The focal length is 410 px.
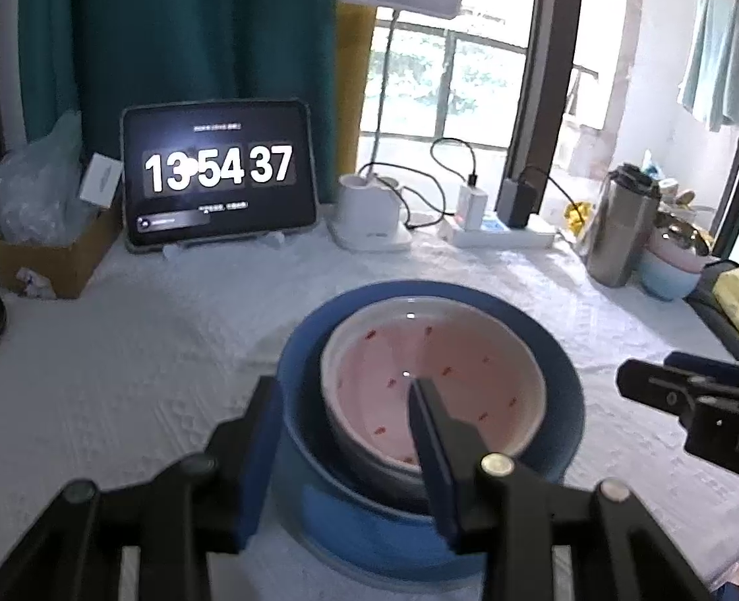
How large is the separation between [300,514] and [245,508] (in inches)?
5.37

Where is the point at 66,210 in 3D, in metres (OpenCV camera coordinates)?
(-0.300, -0.088, 0.314)

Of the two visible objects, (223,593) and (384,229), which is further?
(384,229)

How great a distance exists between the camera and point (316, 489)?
0.552 feet

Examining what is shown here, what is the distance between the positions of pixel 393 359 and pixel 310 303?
17.4 centimetres

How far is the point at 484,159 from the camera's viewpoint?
2.109 m

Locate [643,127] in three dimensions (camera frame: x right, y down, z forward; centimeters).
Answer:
(177.0, -106.8, 196.6)

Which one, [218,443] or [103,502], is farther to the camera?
[218,443]

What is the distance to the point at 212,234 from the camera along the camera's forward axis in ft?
1.505

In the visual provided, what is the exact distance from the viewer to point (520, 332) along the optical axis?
0.245 metres

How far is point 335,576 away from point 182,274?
34.4cm

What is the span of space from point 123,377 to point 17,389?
0.352 feet

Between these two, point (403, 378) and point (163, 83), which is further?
point (163, 83)

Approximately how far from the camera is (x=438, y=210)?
58.9 centimetres

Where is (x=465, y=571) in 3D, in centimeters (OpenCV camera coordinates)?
(5.3, 14.2, 17.3)

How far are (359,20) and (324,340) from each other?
16.70 inches

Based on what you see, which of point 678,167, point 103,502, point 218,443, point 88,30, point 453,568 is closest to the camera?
point 103,502

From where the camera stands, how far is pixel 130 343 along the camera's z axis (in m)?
0.319

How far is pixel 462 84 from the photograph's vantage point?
1917 millimetres

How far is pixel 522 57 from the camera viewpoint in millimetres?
1836

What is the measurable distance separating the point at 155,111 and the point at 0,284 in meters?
0.284

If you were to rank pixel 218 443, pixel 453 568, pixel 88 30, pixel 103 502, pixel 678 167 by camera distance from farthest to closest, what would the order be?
pixel 678 167 → pixel 88 30 → pixel 453 568 → pixel 218 443 → pixel 103 502

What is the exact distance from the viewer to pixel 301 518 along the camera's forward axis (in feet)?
0.618
